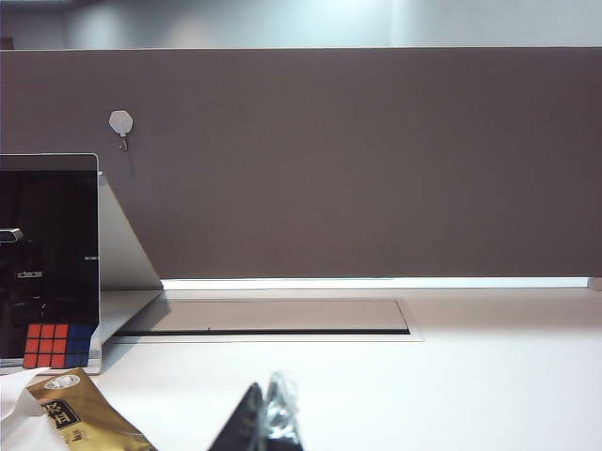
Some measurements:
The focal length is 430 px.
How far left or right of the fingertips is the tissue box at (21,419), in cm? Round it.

Estimate: 18 cm to the left.

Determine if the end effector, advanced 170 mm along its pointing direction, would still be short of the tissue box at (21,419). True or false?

false

